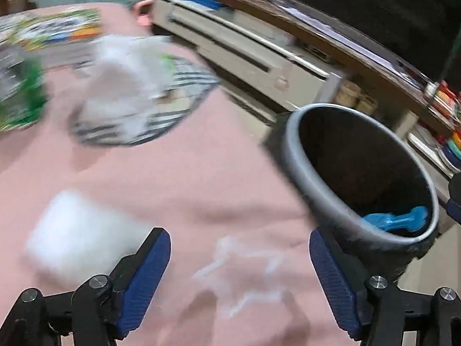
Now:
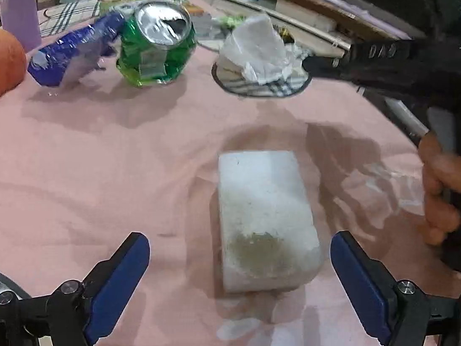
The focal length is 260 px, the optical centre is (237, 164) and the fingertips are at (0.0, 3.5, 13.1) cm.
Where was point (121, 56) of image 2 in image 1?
out of view
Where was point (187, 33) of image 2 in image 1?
[26, 79]
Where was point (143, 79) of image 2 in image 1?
[6, 123]
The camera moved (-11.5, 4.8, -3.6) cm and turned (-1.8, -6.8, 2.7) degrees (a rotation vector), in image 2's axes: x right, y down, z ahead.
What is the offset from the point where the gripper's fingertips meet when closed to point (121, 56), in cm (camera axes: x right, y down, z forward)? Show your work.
In image 1: out of view, so can't triangulate
Estimated depth: about 20.7 cm
Right of the camera: about -10.7 cm
Down from the camera: about -9.9 cm
Offset = (right, down, depth) - fingertips = (-10.7, -9.9, 20.7) - (0.0, 3.5, 13.1) = (-10.7, -13.4, 7.6) cm
Between the fingers? no
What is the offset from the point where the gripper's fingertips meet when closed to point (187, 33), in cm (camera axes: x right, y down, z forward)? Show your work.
In image 1: (26, 79)
Lens distortion: too large to triangulate
Estimated depth: about 19.9 cm
Right of the camera: about -4.2 cm
Down from the camera: about -11.2 cm
Offset = (right, down, depth) - fingertips = (-4.2, -11.2, 19.9) - (0.0, 3.5, 13.1) = (-4.2, -14.7, 6.8) cm
Between the fingers? no
